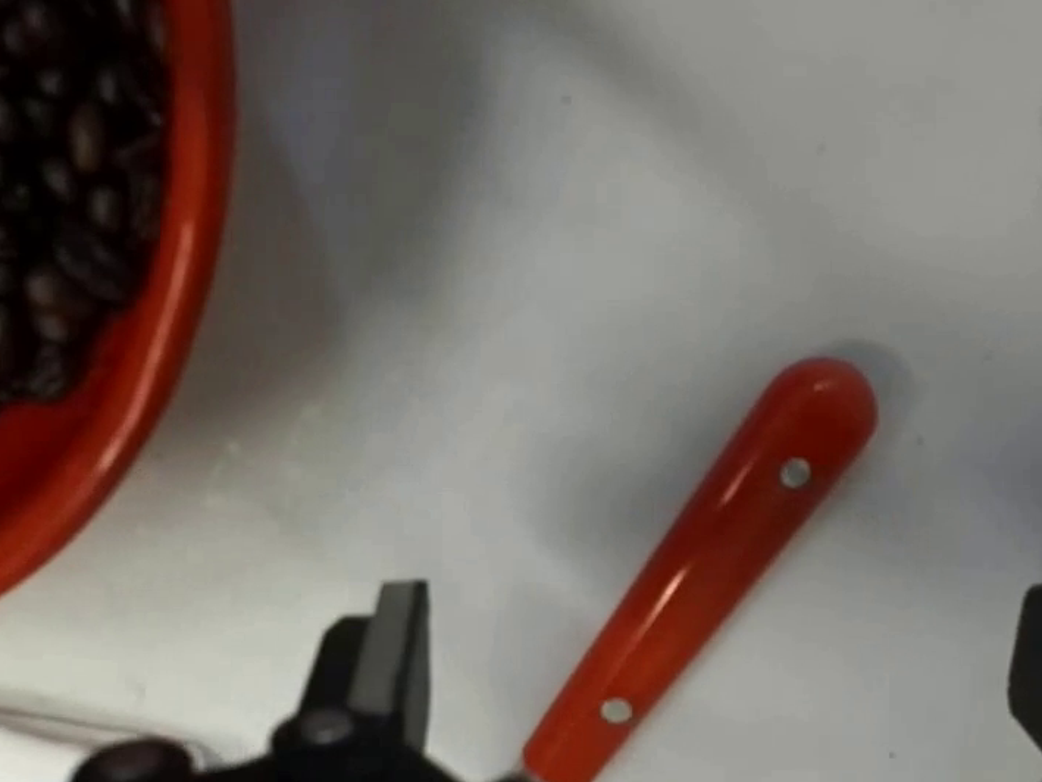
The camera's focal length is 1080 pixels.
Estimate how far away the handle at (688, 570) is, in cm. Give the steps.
True size: about 1.7 cm
Edge pixels: (657, 546), (736, 607)
Size in the image = sqrt((736 - 657)^2 + (607 - 546)^2) = 100 px
Distance = focal length * true size / size in the image = 1080 * 1.7 / 100 = 18.4 cm
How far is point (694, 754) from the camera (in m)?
0.200
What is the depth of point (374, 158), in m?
0.175
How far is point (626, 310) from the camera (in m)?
0.176
